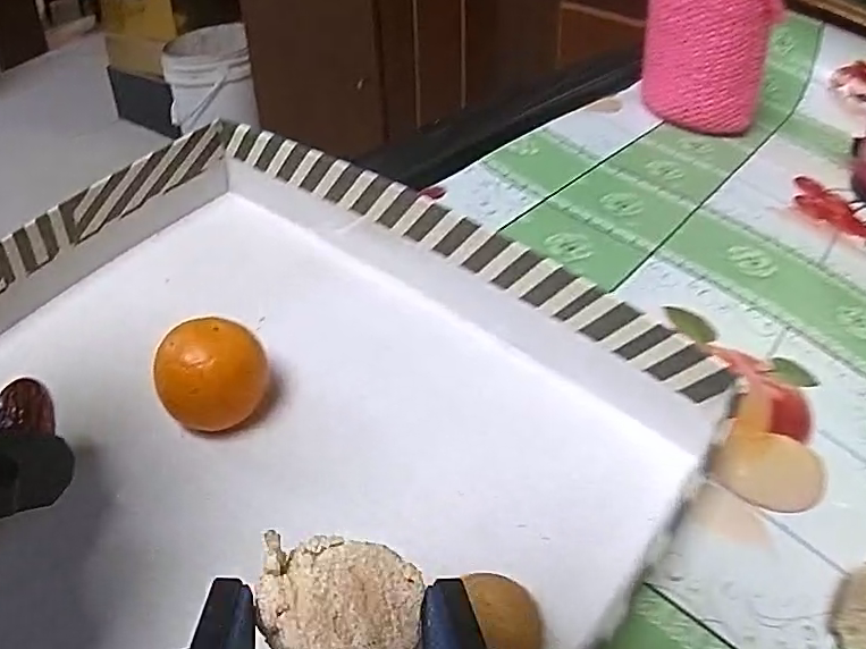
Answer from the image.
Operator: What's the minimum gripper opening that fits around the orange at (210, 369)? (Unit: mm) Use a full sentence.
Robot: The orange at (210, 369) is roughly 34 mm across.
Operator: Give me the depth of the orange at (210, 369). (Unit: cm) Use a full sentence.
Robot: Measured from the camera, the orange at (210, 369) is 19.6 cm away.
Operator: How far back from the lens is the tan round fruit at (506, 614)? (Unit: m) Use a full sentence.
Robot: The camera sees the tan round fruit at (506, 614) at a depth of 0.148 m.
